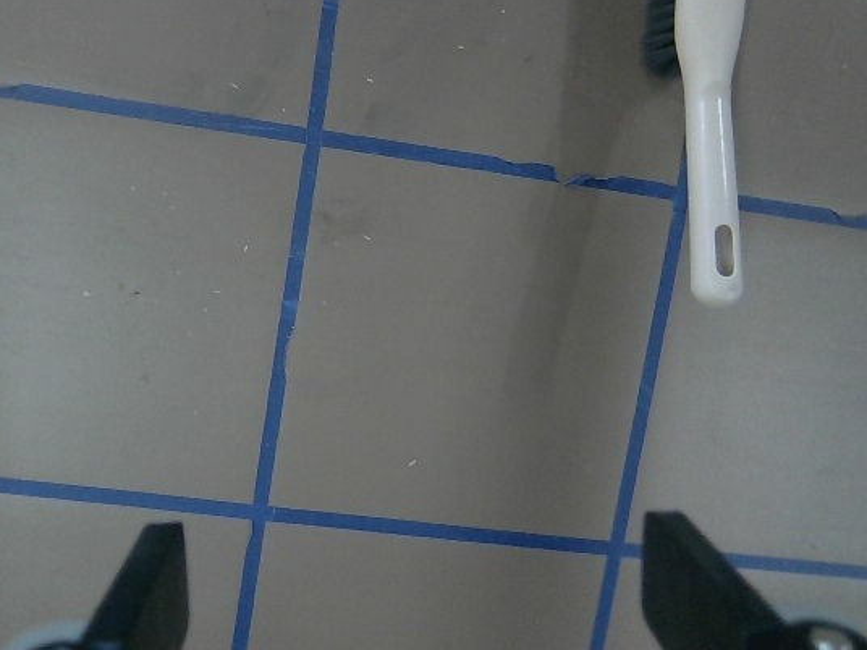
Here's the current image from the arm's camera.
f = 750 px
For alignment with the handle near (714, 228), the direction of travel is right.
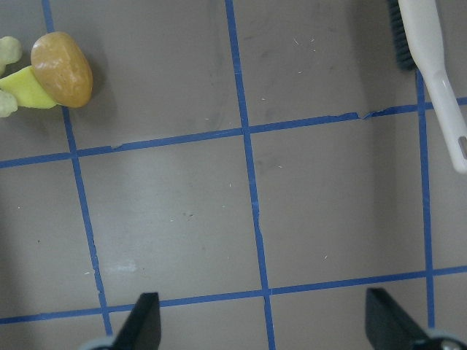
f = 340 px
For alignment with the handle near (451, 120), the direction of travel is right.
